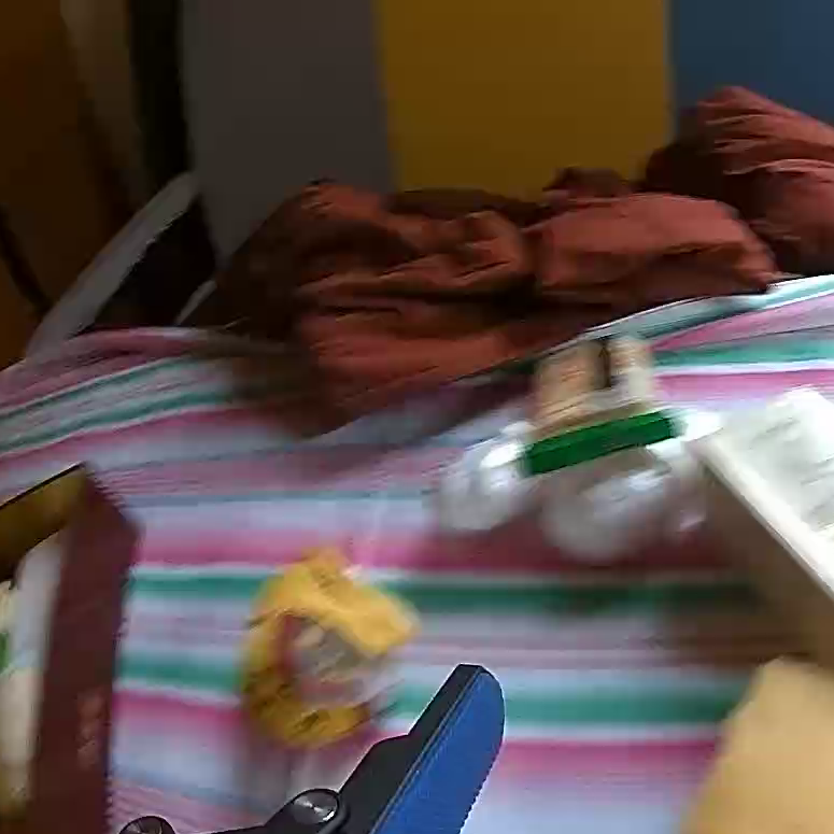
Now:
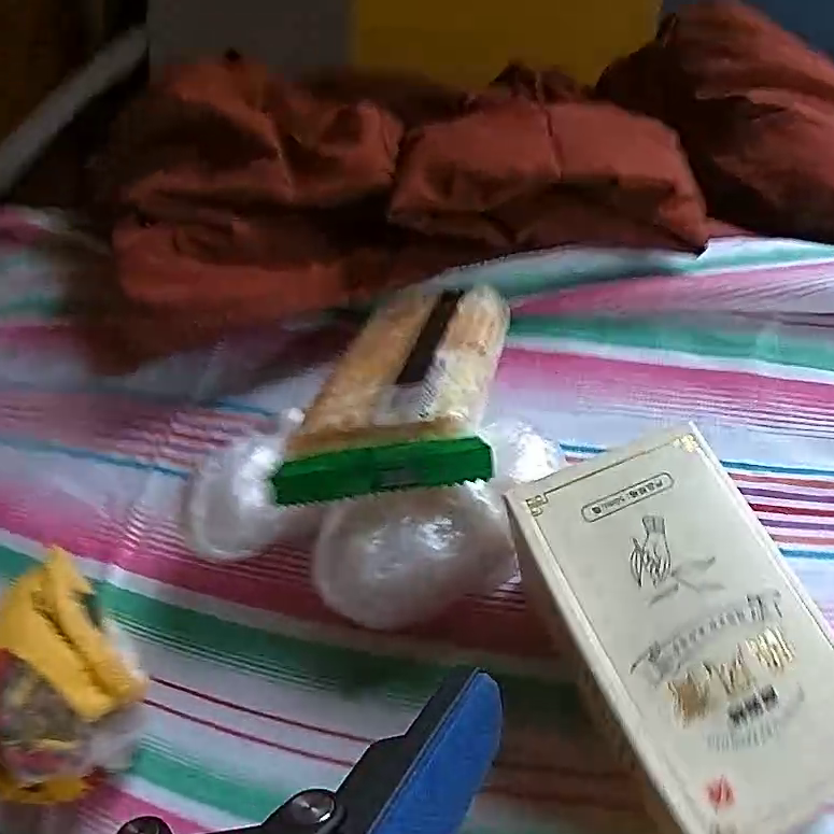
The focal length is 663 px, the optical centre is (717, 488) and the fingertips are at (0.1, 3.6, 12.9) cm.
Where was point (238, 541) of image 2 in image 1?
[492, 513]
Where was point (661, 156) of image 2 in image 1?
[725, 225]
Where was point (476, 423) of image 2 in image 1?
[662, 404]
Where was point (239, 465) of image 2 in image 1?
[486, 458]
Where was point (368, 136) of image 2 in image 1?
[496, 233]
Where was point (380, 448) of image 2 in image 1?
[601, 426]
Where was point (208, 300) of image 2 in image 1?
[403, 366]
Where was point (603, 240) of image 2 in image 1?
[697, 294]
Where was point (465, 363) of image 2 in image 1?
[637, 375]
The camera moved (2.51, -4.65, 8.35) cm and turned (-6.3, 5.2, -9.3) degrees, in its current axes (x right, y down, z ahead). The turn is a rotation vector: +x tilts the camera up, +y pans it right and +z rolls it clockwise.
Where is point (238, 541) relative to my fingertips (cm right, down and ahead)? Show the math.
Same point in image 1: (492, 513)
Lens distortion: too large to triangulate
Estimated depth ≈ 14.4 cm
Right of the camera ≈ -12.9 cm
Down from the camera ≈ 1.4 cm
Offset = (right, down, depth) − fingertips = (-12.9, 1.4, 14.4) − (0.1, 3.6, 12.9) = (-13.0, -2.2, 1.5) cm
Would closing now pinch that exact spot? no
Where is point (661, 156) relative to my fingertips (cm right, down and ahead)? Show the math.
Same point in image 1: (725, 225)
Lens distortion: too large to triangulate
Estimated depth ≈ 25.2 cm
Right of the camera ≈ -2.3 cm
Down from the camera ≈ -13.9 cm
Offset = (right, down, depth) − fingertips = (-2.3, -13.9, 25.2) − (0.1, 3.6, 12.9) = (-2.4, -17.5, 12.3) cm
Would closing now pinch that exact spot? no
